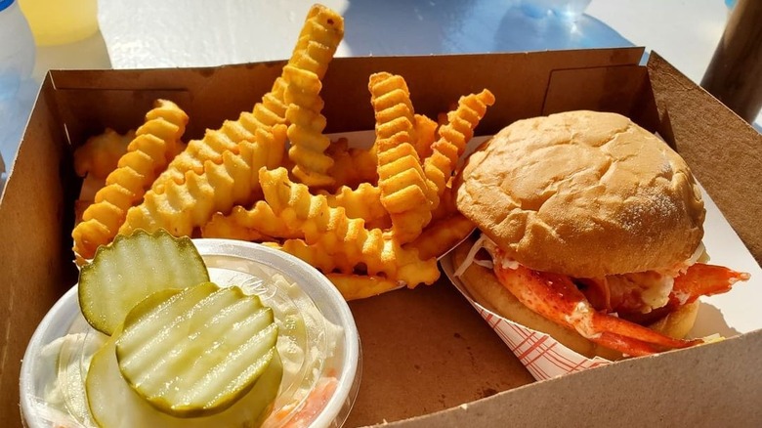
Depth estimate for the golden fried potato seen at x=400, y=157, please. (in m) Roughly is fine.
Answer: 0.39 meters
Find the depth of the paper food wrapper seen at x=528, y=340. (in m) Roughly is fine.
Answer: 0.39 meters
How far does the pickle slice seen at x=195, y=349 lie from the point of view of this shot? (in m) Roughly is fine.
Answer: 0.30 meters
Ranking the surface at x=734, y=360 and the round bun seen at x=583, y=196 by distance from the camera, which comes out farther?
Answer: the round bun seen at x=583, y=196
In this image, which is closer: the surface at x=752, y=32 or the surface at x=593, y=322?
Answer: the surface at x=593, y=322
What's the z-distance of the bun bottom seen at x=534, y=321 from the camera? (in m) Roughly is fine.
Answer: 0.39 meters
